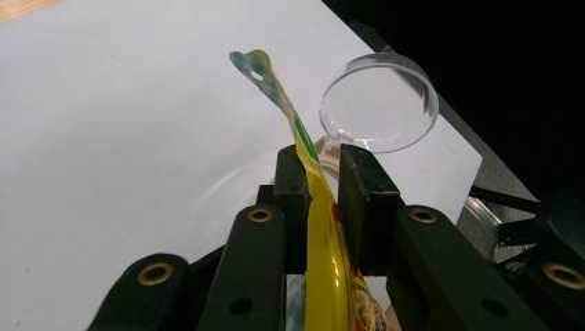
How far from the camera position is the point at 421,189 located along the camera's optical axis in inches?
15.67

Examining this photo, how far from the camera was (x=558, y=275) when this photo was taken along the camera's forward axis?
0.209 ft

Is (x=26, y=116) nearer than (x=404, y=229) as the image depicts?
No

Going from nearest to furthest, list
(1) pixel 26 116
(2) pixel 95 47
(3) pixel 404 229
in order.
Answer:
(3) pixel 404 229 → (1) pixel 26 116 → (2) pixel 95 47

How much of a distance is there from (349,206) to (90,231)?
24.3 cm

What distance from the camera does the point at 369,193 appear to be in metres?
0.08

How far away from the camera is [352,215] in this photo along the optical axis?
8.8cm

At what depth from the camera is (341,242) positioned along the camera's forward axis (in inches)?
3.58

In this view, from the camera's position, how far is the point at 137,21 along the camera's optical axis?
326 millimetres

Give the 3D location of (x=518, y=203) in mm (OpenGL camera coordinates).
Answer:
(935, -156, -1232)

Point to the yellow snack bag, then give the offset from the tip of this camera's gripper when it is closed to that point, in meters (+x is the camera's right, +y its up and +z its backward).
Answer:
(324,242), offset (0.000, -0.021, 0.023)

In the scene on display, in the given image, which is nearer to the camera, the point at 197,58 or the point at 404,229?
the point at 404,229

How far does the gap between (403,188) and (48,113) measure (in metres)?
0.39

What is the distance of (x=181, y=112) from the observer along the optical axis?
0.31 metres

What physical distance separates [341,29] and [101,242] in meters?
0.41

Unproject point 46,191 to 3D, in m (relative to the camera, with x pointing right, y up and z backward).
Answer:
(-0.201, -0.021, -0.242)

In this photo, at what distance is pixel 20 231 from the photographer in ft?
0.75
